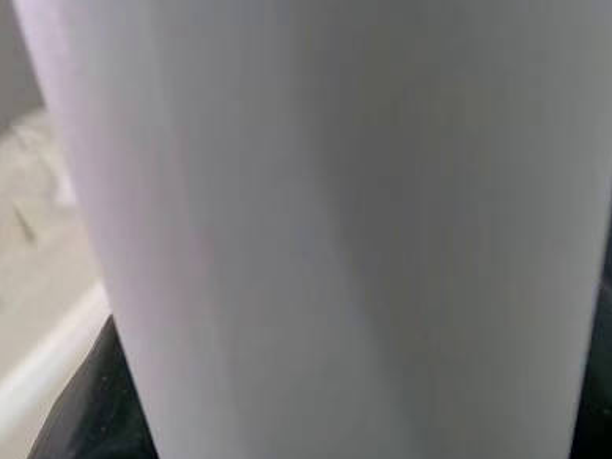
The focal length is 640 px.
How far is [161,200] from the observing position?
52mm

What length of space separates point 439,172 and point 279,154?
12 millimetres

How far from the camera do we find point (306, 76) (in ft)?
0.146

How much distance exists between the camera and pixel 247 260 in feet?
0.172

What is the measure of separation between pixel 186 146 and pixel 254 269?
0.038 feet

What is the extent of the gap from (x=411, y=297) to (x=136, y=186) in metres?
0.025

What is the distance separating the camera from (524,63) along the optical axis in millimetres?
47

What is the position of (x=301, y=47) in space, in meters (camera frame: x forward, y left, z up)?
(0.044, 0.000, 0.013)

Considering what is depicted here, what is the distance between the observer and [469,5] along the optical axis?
4.4 cm

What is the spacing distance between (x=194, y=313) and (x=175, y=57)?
0.023 meters

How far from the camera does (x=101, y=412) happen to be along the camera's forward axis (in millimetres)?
63

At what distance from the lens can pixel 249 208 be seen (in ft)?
0.165

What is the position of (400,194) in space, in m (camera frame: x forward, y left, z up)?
(0.050, -0.007, 0.003)

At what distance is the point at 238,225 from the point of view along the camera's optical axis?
5.1 centimetres

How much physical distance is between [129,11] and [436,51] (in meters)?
0.022

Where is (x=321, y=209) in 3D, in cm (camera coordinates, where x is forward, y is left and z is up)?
(5.0, -0.1, 0.2)

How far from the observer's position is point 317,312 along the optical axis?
5.4cm
